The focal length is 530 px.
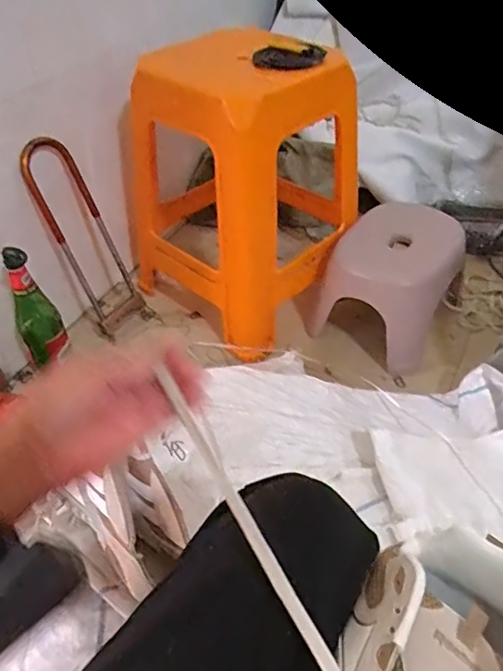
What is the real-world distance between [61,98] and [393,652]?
1056mm

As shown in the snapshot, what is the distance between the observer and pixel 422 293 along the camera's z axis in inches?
36.47

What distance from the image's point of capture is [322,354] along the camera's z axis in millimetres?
1019

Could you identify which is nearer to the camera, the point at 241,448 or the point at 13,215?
the point at 241,448

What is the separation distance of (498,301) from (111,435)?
995 millimetres

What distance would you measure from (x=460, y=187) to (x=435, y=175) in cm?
7.6

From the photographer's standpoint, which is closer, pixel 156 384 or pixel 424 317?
pixel 156 384

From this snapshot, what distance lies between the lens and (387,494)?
732 millimetres

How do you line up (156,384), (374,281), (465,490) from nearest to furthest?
1. (156,384)
2. (465,490)
3. (374,281)

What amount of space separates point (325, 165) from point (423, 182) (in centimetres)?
26.6

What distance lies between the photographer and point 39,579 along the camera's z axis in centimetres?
58.9

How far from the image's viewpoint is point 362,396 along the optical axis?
34.57 inches

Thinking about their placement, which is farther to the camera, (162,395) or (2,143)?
(2,143)

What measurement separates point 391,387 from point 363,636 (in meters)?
0.682

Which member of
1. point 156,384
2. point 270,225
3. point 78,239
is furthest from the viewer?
point 78,239

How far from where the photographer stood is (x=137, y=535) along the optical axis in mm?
574

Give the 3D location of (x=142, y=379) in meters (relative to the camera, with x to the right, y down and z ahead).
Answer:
(-0.065, 0.026, 0.315)

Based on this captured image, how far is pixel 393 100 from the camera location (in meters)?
1.303

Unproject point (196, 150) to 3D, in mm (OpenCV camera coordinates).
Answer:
(-126, -425, 1205)

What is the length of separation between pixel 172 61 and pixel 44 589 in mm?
732

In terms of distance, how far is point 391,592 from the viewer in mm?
322

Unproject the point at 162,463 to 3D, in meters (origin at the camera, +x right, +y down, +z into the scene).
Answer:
(-0.120, 0.172, 0.707)

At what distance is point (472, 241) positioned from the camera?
117.8cm
